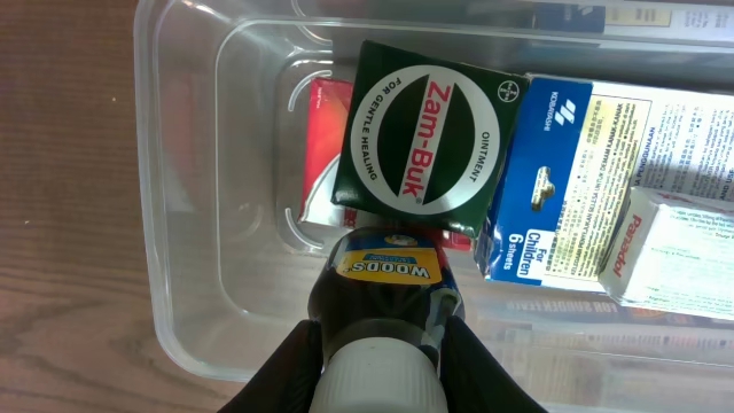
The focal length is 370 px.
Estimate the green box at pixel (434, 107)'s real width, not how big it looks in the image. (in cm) 5.9 centimetres
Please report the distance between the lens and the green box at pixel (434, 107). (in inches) 5.3 inches
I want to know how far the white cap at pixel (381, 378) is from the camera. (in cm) 7.5 centimetres
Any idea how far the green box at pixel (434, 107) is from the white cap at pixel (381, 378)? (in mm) 96 millimetres
